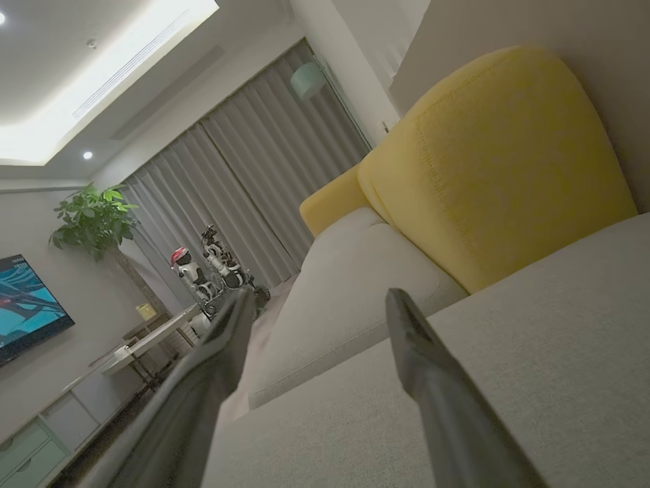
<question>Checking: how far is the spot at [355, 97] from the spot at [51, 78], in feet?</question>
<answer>8.0 ft</answer>
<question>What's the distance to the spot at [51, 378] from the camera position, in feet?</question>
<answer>7.6 ft</answer>
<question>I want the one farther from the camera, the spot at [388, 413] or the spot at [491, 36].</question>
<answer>the spot at [491, 36]</answer>
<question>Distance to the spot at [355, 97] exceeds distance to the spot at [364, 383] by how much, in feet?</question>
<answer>7.6 ft</answer>
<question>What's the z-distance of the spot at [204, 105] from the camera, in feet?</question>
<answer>12.2 ft</answer>
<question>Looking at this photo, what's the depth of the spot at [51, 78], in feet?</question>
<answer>8.6 ft</answer>
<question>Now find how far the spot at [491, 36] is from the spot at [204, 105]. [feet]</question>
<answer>11.7 ft</answer>
